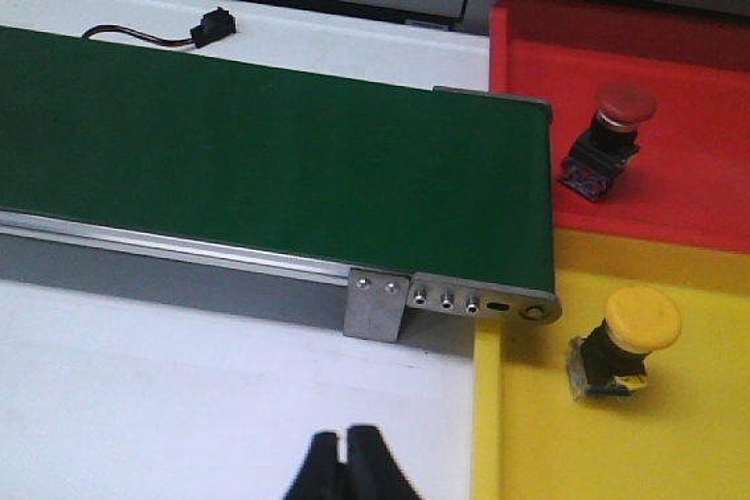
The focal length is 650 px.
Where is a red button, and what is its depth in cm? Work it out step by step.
Pixel: (627, 102)
Edge pixels: (598, 102), (655, 102)
Size in pixels = 655 - 598 = 57 px
Real size ≈ 3.5 cm
Distance = focal length * real size / size in pixels = 650 * 3.5 / 57 = 39.9 cm
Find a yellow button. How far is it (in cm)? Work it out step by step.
Pixel: (642, 318)
Edge pixels: (606, 319), (680, 319)
Size in pixels = 680 - 606 = 74 px
Real size ≈ 3.6 cm
Distance = focal length * real size / size in pixels = 650 * 3.6 / 74 = 31.6 cm
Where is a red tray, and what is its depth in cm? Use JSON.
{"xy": [692, 188], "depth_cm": 48.3}
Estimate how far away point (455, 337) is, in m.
0.407
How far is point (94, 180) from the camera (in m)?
0.367
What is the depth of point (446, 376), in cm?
39.2
